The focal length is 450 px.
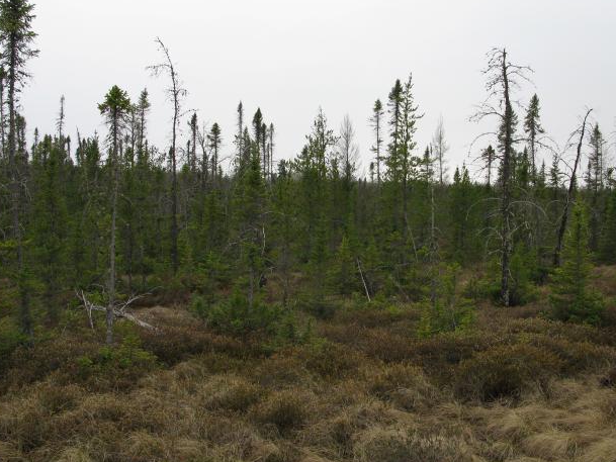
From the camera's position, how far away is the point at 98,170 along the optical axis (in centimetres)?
2273

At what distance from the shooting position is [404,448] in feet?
19.7

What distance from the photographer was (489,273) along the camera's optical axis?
2065cm

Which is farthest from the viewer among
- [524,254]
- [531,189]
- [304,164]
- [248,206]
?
[304,164]

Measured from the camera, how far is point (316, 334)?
13.5 m

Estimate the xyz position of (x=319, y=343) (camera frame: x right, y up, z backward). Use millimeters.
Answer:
(305, -2862, -11788)

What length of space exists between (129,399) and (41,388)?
1580 millimetres

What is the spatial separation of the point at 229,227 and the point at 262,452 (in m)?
19.1

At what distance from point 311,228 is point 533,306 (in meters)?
16.2

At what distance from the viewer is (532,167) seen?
32241mm

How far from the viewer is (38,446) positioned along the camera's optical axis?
7.10 metres

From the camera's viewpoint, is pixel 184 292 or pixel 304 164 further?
pixel 304 164

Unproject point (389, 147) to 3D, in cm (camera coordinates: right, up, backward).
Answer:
(549, 561, -2978)

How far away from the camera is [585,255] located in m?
12.1

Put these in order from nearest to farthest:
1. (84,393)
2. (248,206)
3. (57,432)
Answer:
1. (57,432)
2. (84,393)
3. (248,206)

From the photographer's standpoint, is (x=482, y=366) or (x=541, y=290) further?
(x=541, y=290)

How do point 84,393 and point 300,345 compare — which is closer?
point 84,393

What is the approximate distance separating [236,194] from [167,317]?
7984 mm

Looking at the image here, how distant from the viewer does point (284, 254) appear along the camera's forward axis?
19.7 m

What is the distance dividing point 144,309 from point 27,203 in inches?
400

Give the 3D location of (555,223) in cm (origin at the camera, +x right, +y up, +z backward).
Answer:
(1446, 40, -2550)

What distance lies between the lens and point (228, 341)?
11881mm

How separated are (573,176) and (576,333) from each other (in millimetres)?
12771
